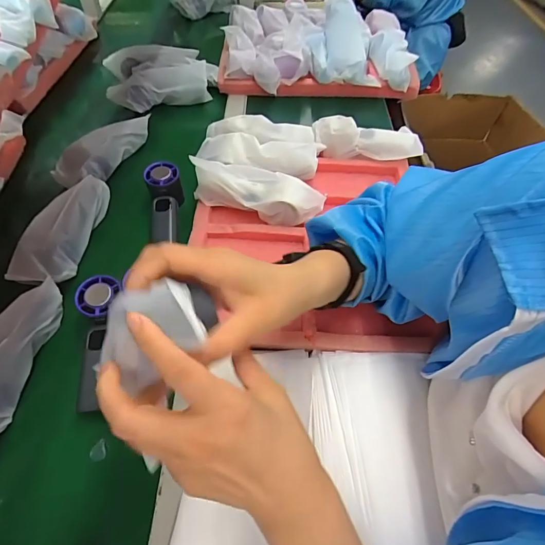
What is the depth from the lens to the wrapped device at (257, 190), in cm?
53.9
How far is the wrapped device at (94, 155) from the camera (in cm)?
63.9
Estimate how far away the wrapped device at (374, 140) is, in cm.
62.1
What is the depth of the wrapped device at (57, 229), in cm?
53.0
